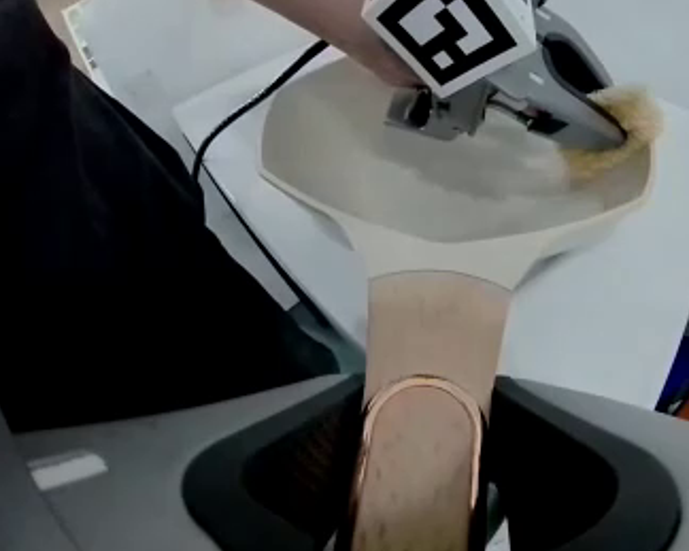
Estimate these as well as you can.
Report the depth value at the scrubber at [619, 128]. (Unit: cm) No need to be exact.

15 cm

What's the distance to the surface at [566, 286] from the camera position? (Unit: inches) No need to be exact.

7 in

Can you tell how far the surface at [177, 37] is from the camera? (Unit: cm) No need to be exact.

50 cm

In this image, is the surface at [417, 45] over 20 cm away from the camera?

No

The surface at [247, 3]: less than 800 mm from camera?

Yes

